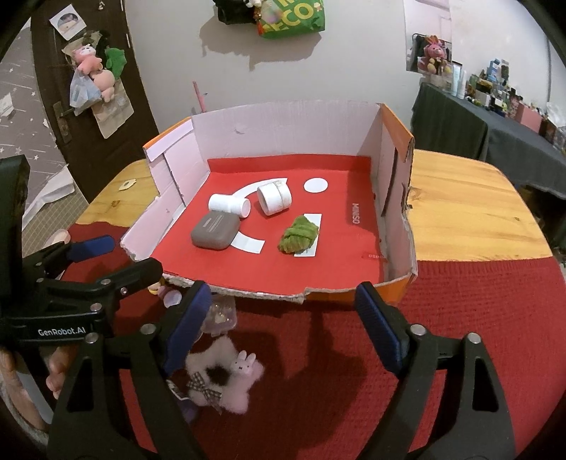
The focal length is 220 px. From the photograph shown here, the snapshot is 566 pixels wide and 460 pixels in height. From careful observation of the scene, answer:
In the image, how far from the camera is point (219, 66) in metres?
1.03

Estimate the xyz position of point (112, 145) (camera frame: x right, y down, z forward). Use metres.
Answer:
(-1.099, -0.519, 1.036)

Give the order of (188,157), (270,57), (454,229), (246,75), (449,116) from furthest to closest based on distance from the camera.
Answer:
(246,75)
(270,57)
(449,116)
(188,157)
(454,229)

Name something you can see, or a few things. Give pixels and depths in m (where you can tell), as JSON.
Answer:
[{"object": "clear little container", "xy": [219, 315]}, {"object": "fluffy pink bunny scrunchie", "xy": [226, 375], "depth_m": 0.132}, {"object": "red knitted cloth", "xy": [460, 318]}]

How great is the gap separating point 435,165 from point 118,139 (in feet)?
5.37

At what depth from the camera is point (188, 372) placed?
0.14 meters

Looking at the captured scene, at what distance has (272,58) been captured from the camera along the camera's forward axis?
0.96m

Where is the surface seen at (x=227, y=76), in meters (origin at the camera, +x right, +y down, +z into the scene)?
(-0.331, -0.909, 1.081)

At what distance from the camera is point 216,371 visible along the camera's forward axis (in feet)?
0.44

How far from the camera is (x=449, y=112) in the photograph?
625 millimetres

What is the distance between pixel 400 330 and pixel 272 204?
0.628ft

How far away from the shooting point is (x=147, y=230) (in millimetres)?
232

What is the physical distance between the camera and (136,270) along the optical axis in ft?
0.39

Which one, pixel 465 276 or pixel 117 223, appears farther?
pixel 117 223

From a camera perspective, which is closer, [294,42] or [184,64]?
[294,42]

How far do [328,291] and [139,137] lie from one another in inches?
67.21

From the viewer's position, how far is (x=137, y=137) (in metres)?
1.24

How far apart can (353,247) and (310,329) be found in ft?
0.29
